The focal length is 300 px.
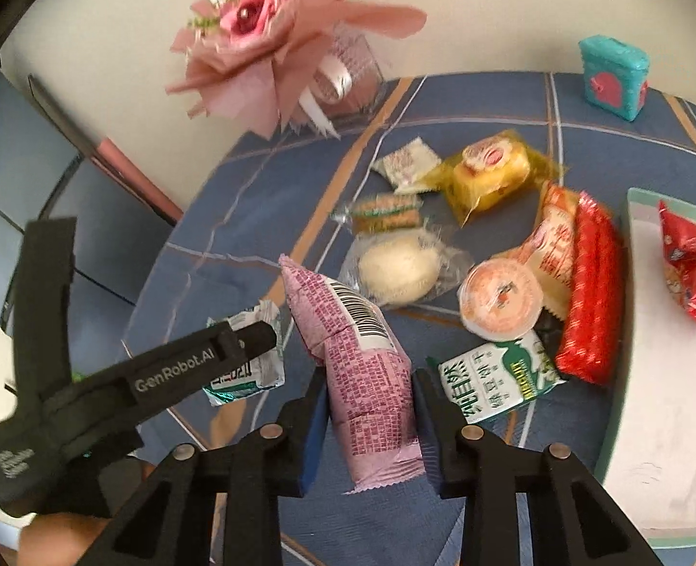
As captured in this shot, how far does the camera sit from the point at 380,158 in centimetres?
30.8

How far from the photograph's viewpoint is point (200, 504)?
0.177 ft

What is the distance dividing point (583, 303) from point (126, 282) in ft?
4.896

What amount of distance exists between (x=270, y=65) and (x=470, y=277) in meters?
0.313

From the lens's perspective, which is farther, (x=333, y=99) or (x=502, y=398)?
(x=333, y=99)

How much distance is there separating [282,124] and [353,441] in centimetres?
33.0

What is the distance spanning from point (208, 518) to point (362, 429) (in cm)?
5.9

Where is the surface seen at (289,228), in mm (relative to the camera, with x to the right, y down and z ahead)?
(-66, -61, 324)

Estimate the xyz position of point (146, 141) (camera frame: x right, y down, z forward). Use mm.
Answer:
(-825, -579, 898)

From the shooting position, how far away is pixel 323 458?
7.19 inches

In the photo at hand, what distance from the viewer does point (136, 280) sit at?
3.704 ft

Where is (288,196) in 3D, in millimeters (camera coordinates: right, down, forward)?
(-76, -109, 361)

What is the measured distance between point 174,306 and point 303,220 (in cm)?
23.5

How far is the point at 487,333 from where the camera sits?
0.147m

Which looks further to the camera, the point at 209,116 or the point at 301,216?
the point at 209,116

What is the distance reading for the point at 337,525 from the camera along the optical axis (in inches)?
5.97

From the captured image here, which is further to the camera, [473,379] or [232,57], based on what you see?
[232,57]

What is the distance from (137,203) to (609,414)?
156.7 cm

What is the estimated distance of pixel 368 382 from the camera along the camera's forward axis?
0.100 m

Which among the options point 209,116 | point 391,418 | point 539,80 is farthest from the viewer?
point 209,116

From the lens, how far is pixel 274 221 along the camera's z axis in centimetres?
34.7

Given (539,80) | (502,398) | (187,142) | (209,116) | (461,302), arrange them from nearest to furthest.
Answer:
(502,398) < (461,302) < (539,80) < (209,116) < (187,142)

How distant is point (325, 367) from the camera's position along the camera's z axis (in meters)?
0.112
